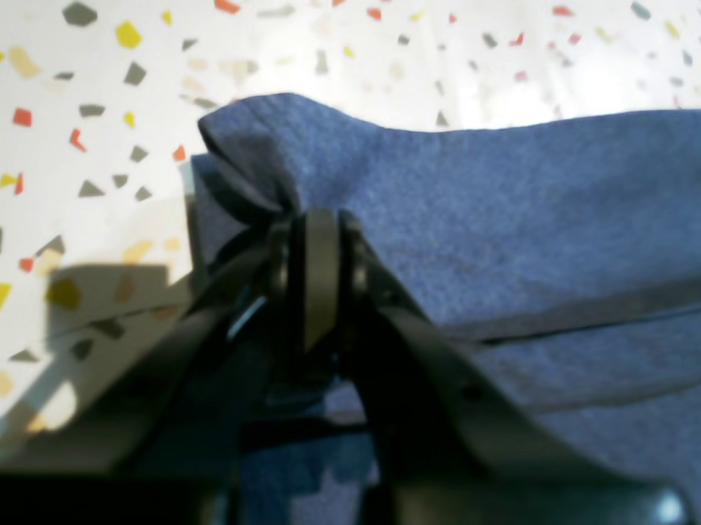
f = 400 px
> Is the distance from the camera to the surface at (456, 181) smaller than the distance from the camera to the surface at (150, 335)?
no
> depth check: the surface at (494, 350) beyond the surface at (461, 394)?
yes
> From the camera, how far is the surface at (171, 24)? (Unit: centimeters) Tell me briefly.
The camera is 17.7cm from the surface at (171, 24).
> which is nearer, the surface at (694, 218) or the surface at (41, 348)
Tell me briefly.
It's the surface at (41, 348).
> For the log: distance between the surface at (494, 350) and the surface at (456, 181)? (Unit: centimeters) Tell me briefly.
Around 7.0cm, point to point.
